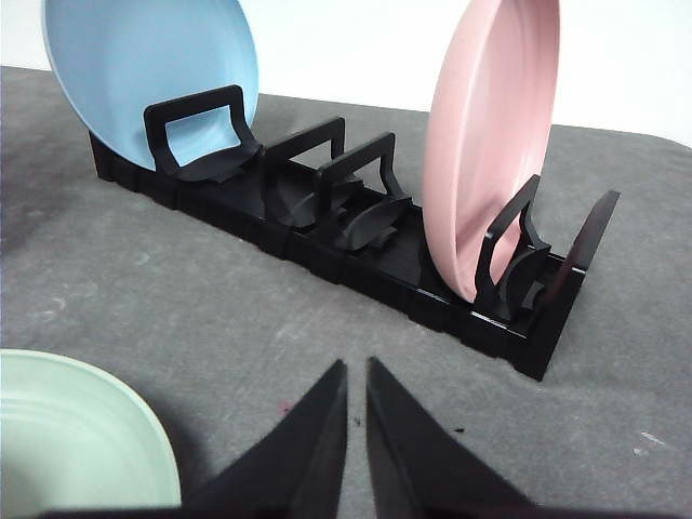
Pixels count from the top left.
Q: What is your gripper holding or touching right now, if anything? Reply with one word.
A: Nothing
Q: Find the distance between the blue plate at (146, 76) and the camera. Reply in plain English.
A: Depth: 41.5 centimetres.
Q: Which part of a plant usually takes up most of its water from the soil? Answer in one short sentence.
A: The roots take up most of a plant's water.
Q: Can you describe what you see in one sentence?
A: A black dish rack holding a light blue plate and a pink plate stands on a dark grey surface, with part of a pale green dish at the lower left and dark gripper fingers at the bottom.
